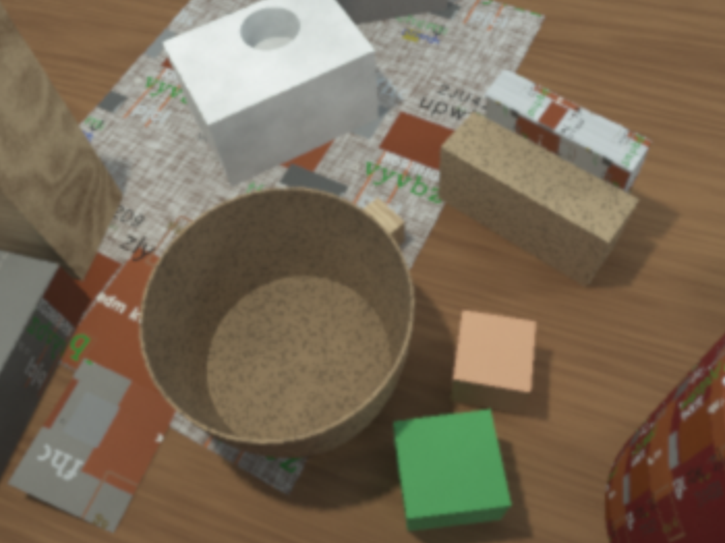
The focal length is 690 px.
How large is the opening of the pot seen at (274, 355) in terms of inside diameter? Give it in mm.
135 mm
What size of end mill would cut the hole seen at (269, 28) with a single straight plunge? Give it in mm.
42 mm
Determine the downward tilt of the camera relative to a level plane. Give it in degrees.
63°
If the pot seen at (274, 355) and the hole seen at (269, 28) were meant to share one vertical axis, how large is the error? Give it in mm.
211 mm
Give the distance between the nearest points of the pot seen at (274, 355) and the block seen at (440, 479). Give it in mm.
9 mm
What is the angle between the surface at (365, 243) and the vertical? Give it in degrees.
6°
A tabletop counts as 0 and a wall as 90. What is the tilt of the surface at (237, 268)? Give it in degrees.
79°
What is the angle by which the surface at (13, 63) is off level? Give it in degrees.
90°
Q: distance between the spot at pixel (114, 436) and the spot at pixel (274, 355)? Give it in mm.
100 mm
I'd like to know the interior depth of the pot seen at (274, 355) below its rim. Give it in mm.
83 mm
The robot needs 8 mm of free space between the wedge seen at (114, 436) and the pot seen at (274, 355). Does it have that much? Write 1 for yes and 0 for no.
1
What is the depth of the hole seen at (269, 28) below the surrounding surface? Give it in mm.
28 mm
